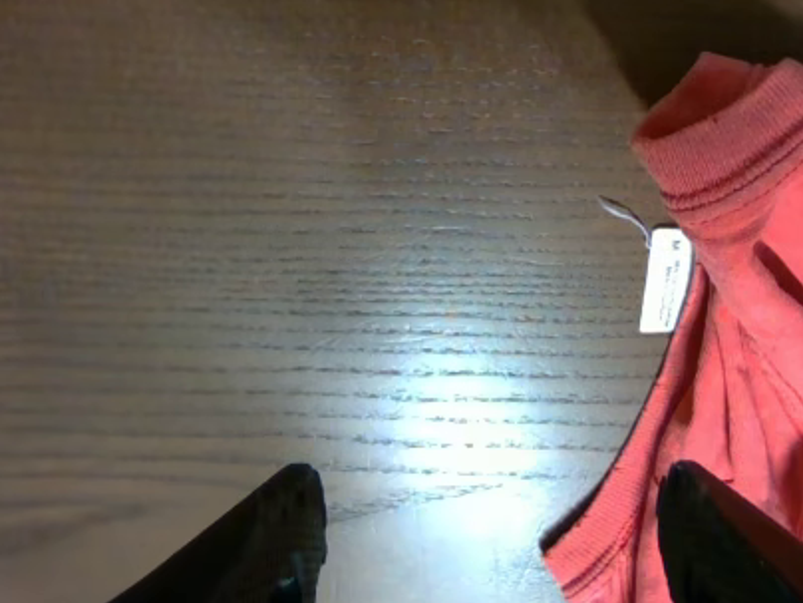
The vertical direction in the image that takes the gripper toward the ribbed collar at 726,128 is up.
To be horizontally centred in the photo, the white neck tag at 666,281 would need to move left.
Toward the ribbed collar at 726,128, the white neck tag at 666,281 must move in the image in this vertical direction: up.
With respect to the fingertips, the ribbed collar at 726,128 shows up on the right side of the frame.
